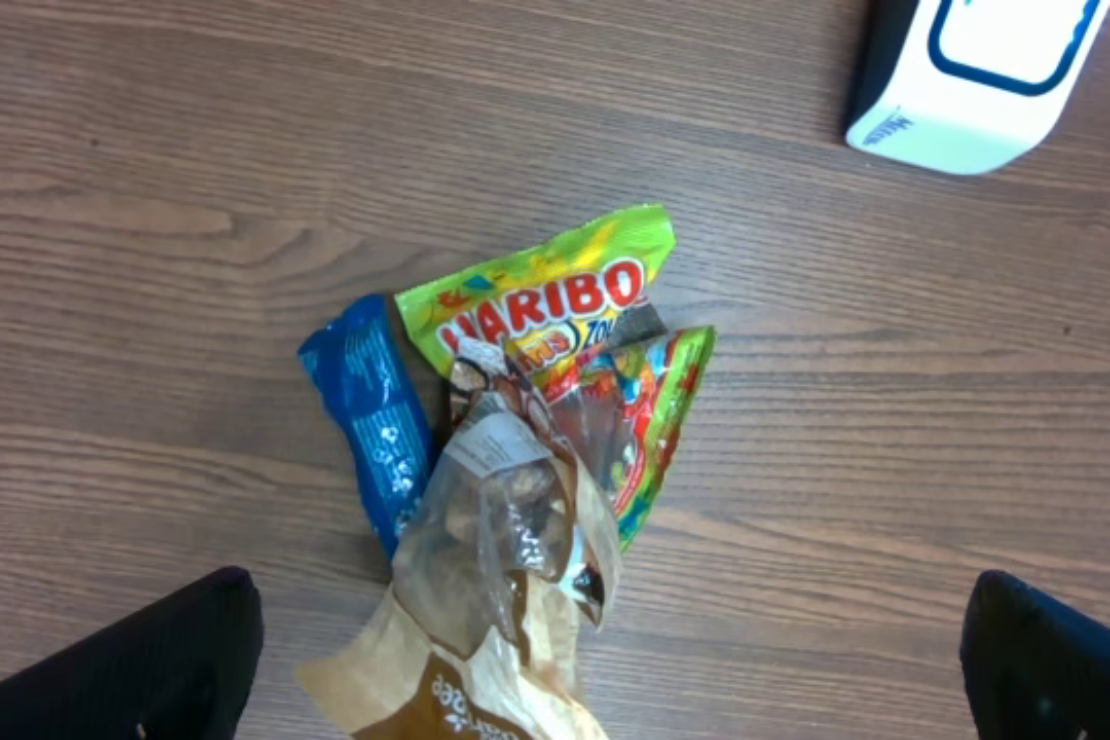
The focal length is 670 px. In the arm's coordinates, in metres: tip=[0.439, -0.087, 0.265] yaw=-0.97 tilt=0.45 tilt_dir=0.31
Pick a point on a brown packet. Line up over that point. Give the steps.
Brown packet: pixel (510, 551)
Where the gripper would land: (538, 437)
Offset right in the picture ≈ -0.012 m
Offset up in the picture ≈ -0.042 m
Picture right, in the arm's axes = (cos(yaw), sin(yaw)) = (cos(-0.97), sin(-0.97)) = (0.565, -0.825)
Picture up, in the arm's axes = (-sin(yaw), cos(yaw)) = (0.825, 0.565)
Move = offset right × picture right + offset up × picture up = -0.012 × (0.565, -0.825) + (-0.042) × (0.825, 0.565) = (-0.041, -0.014) m
Goal = tip + move = (0.439, -0.087) + (-0.041, -0.014) = (0.398, -0.101) m
Length of the move = √((-0.041)² + (-0.014)²) = 0.043 m
Lined up to begin with (within 0.02 m)? 0.043 ≥ 0.02, so no
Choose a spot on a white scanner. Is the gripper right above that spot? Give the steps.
White scanner: pixel (973, 60)
Where the gripper would land: (538, 437)
Offset right in the picture ≈ 0.203 m
Offset up in the picture ≈ 0.175 m
Picture right, in the arm's axes = (cos(yaw), sin(yaw)) = (cos(-0.97), sin(-0.97)) = (0.565, -0.825)
Picture up, in the arm's axes = (-sin(yaw), cos(yaw)) = (0.825, 0.565)
Move = offset right × picture right + offset up × picture up = 0.203 × (0.565, -0.825) + 0.175 × (0.825, 0.565) = (0.259, -0.069) m
Goal = tip + move = (0.439, -0.087) + (0.259, -0.069) = (0.698, -0.156) m
Length of the move = √(0.259² + (-0.069)²) = 0.268 m
Lined up (within 0.02 m)? 0.268 ≥ 0.02, so no
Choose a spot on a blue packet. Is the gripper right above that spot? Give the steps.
Blue packet: pixel (346, 352)
Where the gripper would land: (538, 437)
Offset right in the picture ≈ -0.086 m
Offset up in the picture ≈ 0.034 m
Picture right, in the arm's axes = (cos(yaw), sin(yaw)) = (cos(-0.97), sin(-0.97)) = (0.565, -0.825)
Picture up, in the arm's axes = (-sin(yaw), cos(yaw)) = (0.825, 0.565)
Move = offset right × picture right + offset up × picture up = -0.086 × (0.565, -0.825) + 0.034 × (0.825, 0.565) = (-0.021, 0.090) m
Goal = tip + move = (0.439, -0.087) + (-0.021, 0.090) = (0.418, 0.003) m
Length of the move = √((-0.021)² + 0.090²) = 0.092 m
Lined up (within 0.02 m)? 0.092 ≥ 0.02, so no
